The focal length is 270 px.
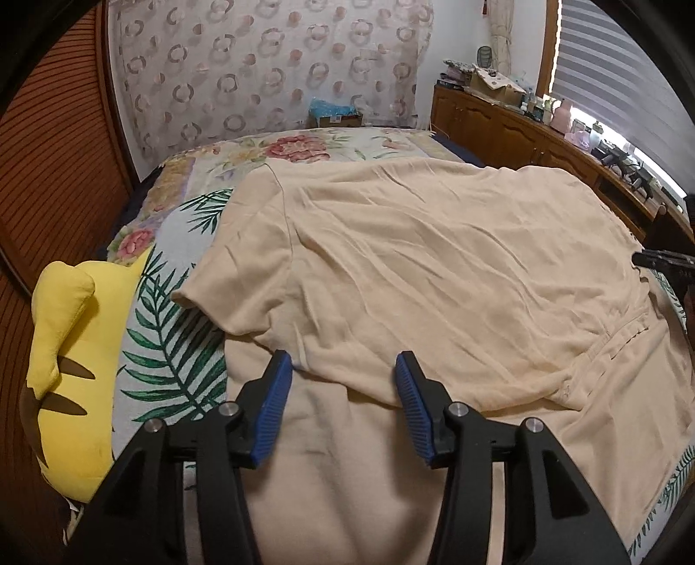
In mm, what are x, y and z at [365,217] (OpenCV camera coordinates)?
(14, -48, 178)

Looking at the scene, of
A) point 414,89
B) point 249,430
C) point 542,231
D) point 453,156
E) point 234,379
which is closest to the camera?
point 249,430

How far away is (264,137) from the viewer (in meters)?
1.075

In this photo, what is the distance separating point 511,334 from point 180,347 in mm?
188

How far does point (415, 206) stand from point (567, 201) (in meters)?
0.270

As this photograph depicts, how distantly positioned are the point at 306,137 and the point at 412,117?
1214 mm

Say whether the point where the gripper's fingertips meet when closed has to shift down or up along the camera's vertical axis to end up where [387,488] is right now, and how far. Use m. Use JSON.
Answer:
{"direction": "down", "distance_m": 0.041}

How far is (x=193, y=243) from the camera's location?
7.12 inches

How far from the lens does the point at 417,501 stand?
0.076 metres

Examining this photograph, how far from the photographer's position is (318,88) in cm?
146.5

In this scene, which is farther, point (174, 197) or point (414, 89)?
point (414, 89)

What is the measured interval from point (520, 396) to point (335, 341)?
0.330ft

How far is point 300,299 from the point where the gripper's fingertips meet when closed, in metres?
0.038

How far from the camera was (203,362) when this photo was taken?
0.122m

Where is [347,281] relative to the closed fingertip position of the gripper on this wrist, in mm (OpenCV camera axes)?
(2, -39, 18)

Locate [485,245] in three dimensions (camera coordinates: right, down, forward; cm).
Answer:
(10.6, -3.3, 18.0)

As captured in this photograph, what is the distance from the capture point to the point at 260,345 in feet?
0.410

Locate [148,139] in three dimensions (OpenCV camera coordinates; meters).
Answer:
(-1.392, -1.056, 1.283)

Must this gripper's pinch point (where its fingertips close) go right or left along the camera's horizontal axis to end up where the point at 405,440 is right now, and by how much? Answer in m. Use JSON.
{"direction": "right", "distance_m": 0.025}

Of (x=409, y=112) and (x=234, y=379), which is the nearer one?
(x=234, y=379)

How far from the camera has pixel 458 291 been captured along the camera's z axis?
0.490ft

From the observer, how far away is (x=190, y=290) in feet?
0.392

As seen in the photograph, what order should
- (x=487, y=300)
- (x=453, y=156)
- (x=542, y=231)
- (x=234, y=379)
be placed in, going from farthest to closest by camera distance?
(x=453, y=156) → (x=542, y=231) → (x=487, y=300) → (x=234, y=379)

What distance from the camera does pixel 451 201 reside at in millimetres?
214

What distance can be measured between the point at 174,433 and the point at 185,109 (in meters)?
2.010

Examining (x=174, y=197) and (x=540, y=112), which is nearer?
(x=174, y=197)

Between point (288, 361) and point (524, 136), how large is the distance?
167.2 centimetres
